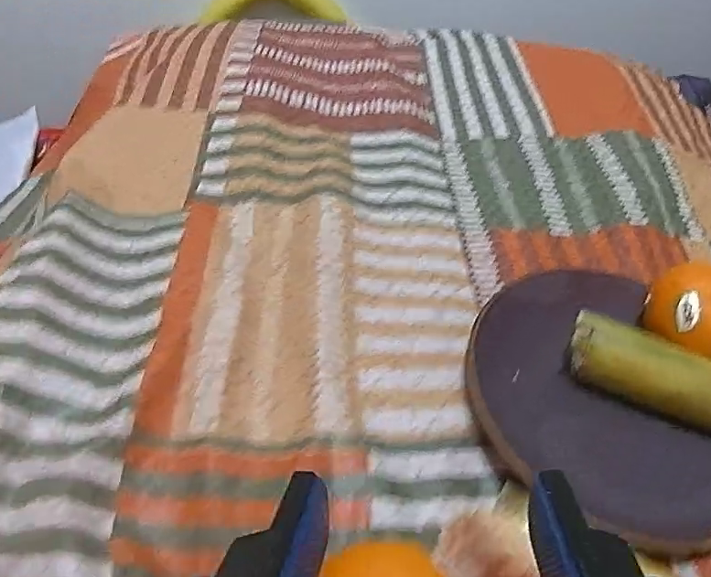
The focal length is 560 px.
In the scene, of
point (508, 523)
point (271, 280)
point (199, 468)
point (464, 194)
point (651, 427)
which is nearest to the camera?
point (508, 523)

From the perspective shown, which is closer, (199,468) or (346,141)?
(199,468)

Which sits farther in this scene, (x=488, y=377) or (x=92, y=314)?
(x=92, y=314)

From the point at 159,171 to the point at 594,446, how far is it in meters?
0.345

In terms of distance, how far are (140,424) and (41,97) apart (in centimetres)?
132.5

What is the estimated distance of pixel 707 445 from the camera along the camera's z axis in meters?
0.252

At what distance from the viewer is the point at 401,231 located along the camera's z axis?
1.244 ft

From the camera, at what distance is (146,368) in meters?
0.265

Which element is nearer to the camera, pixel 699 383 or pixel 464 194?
pixel 699 383

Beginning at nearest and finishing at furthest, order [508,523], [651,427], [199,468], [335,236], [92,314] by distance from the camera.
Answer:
1. [508,523]
2. [199,468]
3. [651,427]
4. [92,314]
5. [335,236]

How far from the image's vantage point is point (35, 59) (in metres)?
1.147

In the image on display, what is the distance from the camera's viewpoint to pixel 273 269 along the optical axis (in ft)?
1.107

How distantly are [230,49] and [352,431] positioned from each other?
39.7cm

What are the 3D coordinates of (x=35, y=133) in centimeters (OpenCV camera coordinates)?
(-45.1, -22.2, 67.5)

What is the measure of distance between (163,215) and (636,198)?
0.354 metres

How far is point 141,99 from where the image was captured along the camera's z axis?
0.437 meters

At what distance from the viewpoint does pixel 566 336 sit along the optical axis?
30.2 centimetres

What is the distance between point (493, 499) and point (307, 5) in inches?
46.70

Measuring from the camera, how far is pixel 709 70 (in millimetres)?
1324

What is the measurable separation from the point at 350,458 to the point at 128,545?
107mm

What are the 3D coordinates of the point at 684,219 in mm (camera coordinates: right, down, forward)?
(271, -64, 412)

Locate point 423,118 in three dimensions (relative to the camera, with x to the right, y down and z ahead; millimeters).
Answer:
(57, -152, 484)

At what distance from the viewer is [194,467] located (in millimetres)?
237
